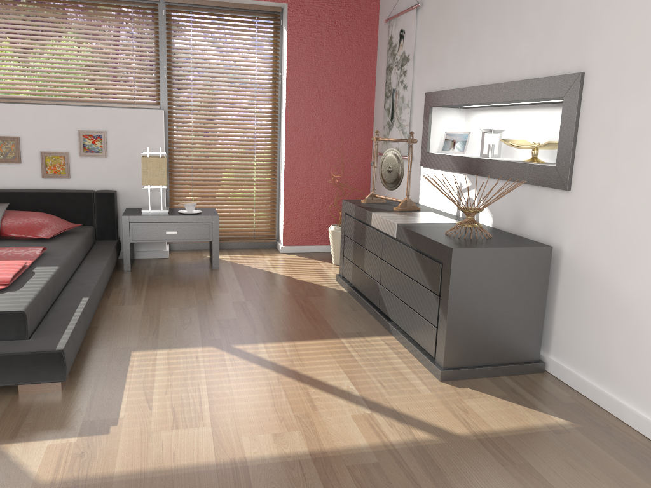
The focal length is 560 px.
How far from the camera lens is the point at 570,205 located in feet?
8.31

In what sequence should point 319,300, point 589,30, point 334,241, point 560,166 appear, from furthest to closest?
point 334,241
point 319,300
point 560,166
point 589,30

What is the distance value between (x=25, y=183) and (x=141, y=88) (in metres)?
1.18

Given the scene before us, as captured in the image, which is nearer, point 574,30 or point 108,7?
point 574,30

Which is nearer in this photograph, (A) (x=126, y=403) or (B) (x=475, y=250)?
(A) (x=126, y=403)

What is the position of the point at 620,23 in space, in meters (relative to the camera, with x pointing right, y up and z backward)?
(1.17, 0.87, -2.23)

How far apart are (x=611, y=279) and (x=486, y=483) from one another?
1029 millimetres

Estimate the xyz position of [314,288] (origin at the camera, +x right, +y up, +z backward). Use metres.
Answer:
(-0.08, -0.31, -3.94)

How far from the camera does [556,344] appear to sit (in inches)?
104

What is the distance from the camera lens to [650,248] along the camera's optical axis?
2109 millimetres

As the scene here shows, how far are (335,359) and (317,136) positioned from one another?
266 cm

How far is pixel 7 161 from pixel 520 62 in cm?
367

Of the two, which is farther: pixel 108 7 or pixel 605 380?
pixel 108 7

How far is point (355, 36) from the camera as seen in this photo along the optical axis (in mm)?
4829

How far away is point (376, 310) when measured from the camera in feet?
11.0

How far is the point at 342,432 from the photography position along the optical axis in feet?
6.81

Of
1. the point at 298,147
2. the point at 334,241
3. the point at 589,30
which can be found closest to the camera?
the point at 589,30

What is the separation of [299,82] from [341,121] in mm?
493

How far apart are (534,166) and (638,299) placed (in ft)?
2.79

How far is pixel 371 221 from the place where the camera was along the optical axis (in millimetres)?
3443

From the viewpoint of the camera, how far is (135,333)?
2.98 metres

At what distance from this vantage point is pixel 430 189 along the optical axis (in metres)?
3.92

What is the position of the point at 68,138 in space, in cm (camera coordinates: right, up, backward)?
(-197, 81, -434)
